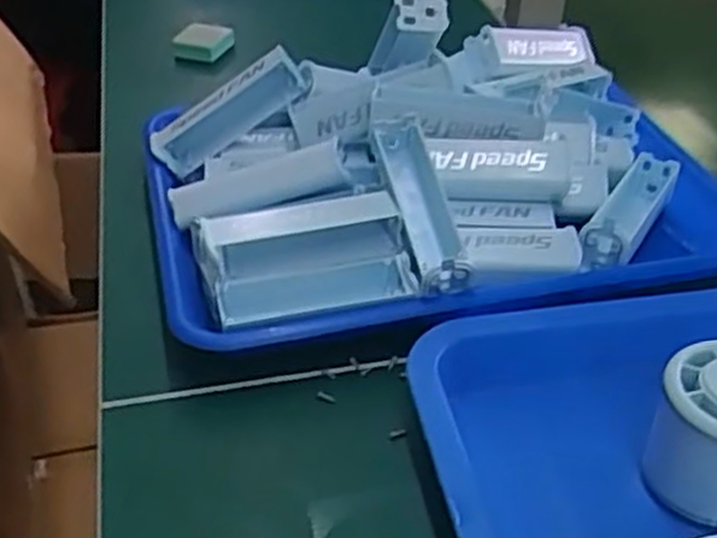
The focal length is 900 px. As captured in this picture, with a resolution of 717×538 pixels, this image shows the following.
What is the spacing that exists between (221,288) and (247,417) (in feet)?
0.212

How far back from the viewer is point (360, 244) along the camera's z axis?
18.37 inches

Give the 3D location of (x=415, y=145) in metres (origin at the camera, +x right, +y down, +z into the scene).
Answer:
(0.031, -0.068, 0.493)

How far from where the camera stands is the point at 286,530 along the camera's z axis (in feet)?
1.226

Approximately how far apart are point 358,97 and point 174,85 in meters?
0.260

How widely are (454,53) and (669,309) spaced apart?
0.754ft

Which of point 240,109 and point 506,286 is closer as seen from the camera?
point 506,286

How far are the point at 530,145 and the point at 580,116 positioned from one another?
56mm

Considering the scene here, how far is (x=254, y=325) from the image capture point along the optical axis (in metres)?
0.434

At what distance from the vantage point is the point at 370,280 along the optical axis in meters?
0.455

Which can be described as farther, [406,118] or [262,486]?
[406,118]

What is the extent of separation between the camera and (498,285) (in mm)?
459

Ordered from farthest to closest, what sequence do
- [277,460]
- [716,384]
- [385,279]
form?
[385,279] → [277,460] → [716,384]

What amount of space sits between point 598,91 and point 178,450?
0.368m

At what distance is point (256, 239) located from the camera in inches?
17.53

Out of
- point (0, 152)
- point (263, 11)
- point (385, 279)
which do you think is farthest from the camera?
point (263, 11)

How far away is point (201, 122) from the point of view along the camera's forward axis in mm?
562

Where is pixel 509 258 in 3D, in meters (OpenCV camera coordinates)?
(0.081, -0.005, 0.483)

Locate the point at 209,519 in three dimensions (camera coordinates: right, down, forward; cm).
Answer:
(-6.3, 10.5, 37.8)

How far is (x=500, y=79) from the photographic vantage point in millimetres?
583

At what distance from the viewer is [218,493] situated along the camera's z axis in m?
0.391

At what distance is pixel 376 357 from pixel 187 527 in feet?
0.410

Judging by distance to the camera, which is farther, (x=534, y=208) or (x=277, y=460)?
(x=534, y=208)
